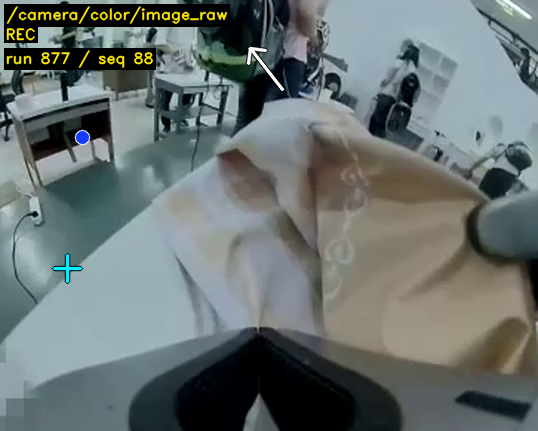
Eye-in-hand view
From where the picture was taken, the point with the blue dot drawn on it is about 1.276 m away.
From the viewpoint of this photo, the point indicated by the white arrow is 0.676 m away.
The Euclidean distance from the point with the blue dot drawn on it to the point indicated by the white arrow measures 1.413 m.
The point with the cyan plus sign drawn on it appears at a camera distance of 0.763 m.
